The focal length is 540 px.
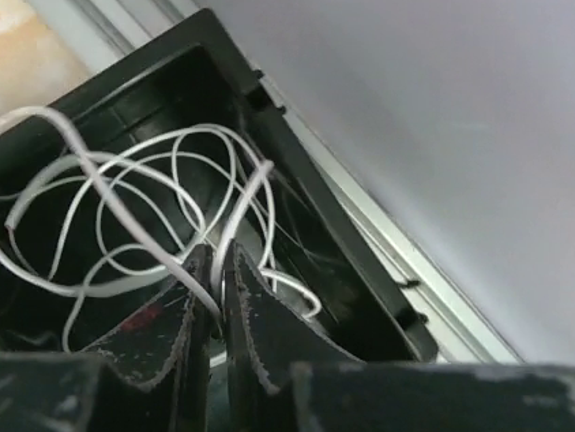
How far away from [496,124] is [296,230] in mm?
79

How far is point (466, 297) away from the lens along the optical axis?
320 millimetres

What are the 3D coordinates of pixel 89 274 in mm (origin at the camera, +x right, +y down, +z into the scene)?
(-86, 26, 227)

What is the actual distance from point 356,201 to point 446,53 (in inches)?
5.68

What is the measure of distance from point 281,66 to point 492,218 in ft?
0.412

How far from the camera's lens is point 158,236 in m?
0.238

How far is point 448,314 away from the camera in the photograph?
0.320 metres

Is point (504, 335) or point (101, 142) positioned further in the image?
point (504, 335)

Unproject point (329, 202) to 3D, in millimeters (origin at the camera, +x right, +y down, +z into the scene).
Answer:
(14, -5, 182)

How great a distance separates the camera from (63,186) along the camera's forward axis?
8.88 inches

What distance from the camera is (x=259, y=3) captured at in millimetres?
238

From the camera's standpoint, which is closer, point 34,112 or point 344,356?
point 344,356

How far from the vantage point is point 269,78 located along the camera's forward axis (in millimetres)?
298

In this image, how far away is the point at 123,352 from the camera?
0.259 feet

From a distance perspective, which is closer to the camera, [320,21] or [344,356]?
[344,356]

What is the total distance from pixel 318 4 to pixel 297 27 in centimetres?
2.7

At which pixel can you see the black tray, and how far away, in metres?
[192,55], 0.171 metres

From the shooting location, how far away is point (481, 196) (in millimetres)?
227
